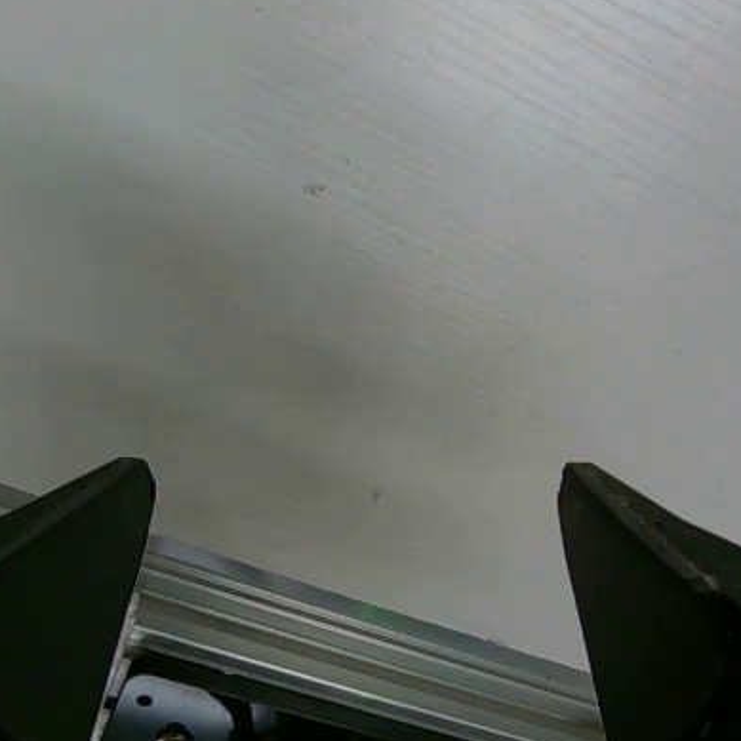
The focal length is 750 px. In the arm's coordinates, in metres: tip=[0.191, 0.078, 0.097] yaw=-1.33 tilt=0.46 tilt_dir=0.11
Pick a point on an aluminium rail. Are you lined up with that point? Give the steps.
Aluminium rail: pixel (355, 625)
Going straight down, the gripper lands at: (344, 329)
Error right in the picture ≈ 0.002 m
Error up in the picture ≈ -0.122 m
Picture right, in the arm's axes = (cos(yaw), sin(yaw)) = (cos(-1.33), sin(-1.33)) = (0.238, -0.971)
Picture up, in the arm's axes = (-sin(yaw), cos(yaw)) = (0.971, 0.238)
Move = error right × picture right + error up × picture up = 0.002 × (0.238, -0.971) + (-0.122) × (0.971, 0.238) = (-0.118, -0.031) m
New position = tip + move = (0.191, 0.078) + (-0.118, -0.031) = (0.073, 0.047) m
Length of the move = √((-0.118)² + (-0.031)²) = 0.122 m
Lined up (within 0.02 m)? 0.122 ≥ 0.02, so no
